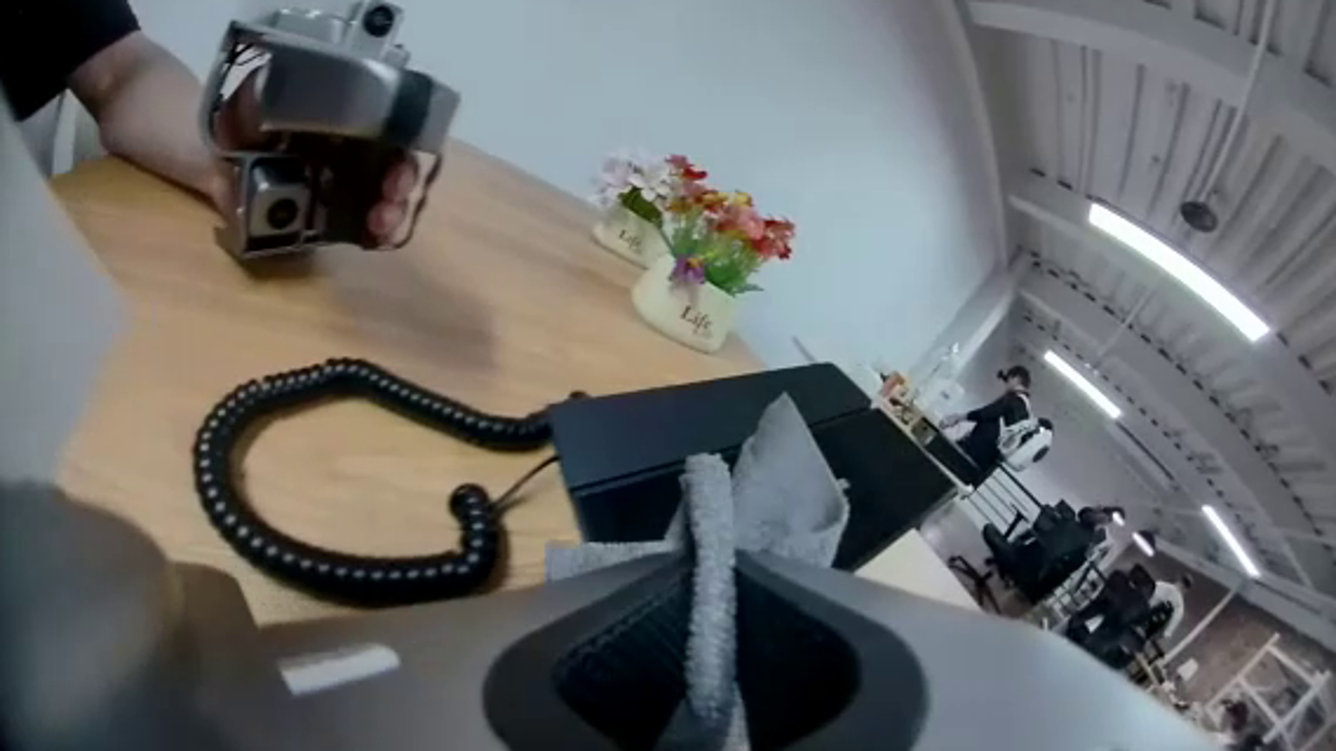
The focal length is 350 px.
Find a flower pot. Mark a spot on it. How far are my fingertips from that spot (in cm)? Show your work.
Where the fingertips would meet: at (693, 546), depth ≈ 10.7 cm
Flower pot: at (696, 315), depth ≈ 40.0 cm
Forward = object depth - fingertip depth = 40.0 - 10.7 = 29.3 cm
Right of the fingertips ≈ -1.5 cm
Down from the fingertips ≈ -12.6 cm
Total distance = sqrt(forward^2 + right^2 + down^2) = sqrt(29.3^2 + (-1.5)^2 + (-12.6)^2) = 31.9 cm
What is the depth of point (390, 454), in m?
0.10
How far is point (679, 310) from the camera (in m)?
0.39
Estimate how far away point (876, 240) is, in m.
1.94
